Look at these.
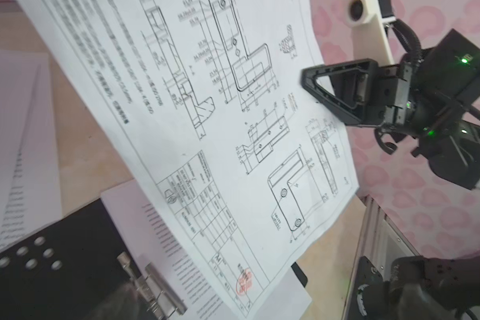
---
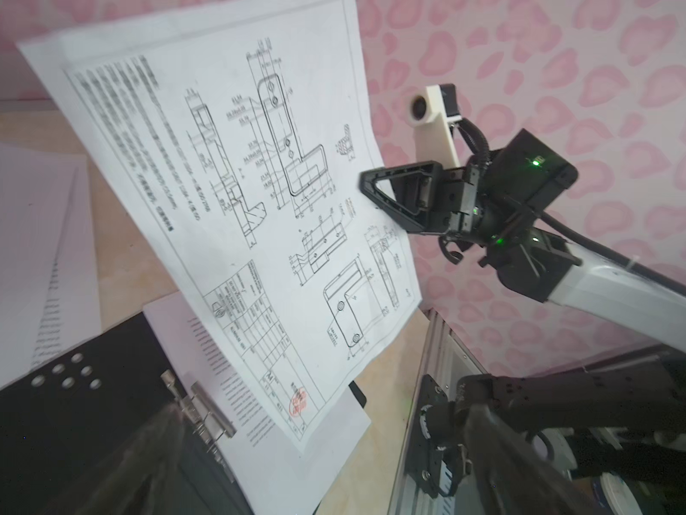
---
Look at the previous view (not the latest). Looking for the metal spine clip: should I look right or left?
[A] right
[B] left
B
